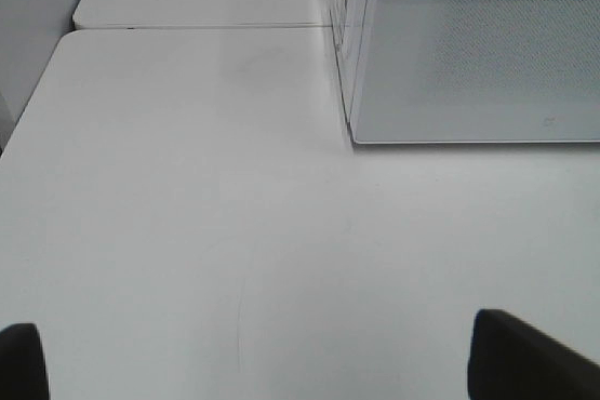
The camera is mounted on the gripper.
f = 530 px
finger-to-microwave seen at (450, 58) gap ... 15.9 inches
